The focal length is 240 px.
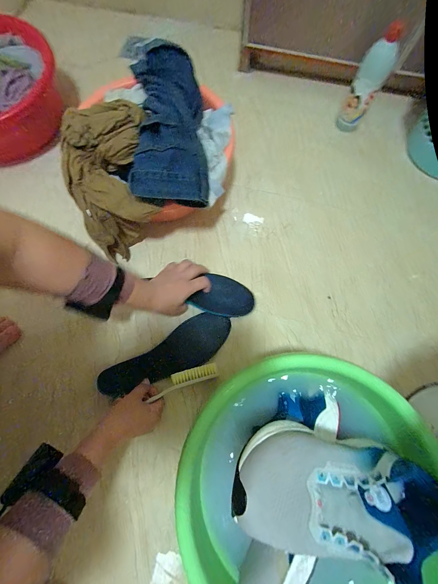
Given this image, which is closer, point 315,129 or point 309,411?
point 309,411

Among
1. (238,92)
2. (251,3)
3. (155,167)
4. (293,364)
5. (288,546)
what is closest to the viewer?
(288,546)

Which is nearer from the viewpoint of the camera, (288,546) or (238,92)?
(288,546)

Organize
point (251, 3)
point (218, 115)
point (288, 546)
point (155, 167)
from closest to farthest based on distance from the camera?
point (288, 546)
point (155, 167)
point (218, 115)
point (251, 3)

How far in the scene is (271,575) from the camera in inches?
11.68

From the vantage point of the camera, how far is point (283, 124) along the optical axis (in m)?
0.657

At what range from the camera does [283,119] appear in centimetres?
66.5

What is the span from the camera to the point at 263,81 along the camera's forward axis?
0.703m

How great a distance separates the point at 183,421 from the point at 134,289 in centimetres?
27.4

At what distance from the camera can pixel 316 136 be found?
621mm

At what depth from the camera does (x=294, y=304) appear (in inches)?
20.47

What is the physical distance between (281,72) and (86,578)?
121.7 cm

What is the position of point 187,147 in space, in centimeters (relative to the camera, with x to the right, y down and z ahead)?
(-5.4, -24.9, 41.1)

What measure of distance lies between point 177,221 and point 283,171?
0.298m

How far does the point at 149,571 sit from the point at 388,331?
618mm

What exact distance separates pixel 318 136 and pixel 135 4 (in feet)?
2.449

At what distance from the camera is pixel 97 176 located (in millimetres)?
424

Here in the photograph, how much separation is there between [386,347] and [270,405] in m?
0.286

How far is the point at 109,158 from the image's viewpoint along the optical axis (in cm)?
42.2

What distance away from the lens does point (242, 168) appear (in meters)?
0.618

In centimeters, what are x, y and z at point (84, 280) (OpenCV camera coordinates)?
(-18.0, -1.6, 32.0)

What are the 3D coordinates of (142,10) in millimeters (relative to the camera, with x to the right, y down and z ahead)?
(-251, -924, 783)

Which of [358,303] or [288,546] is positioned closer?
[288,546]
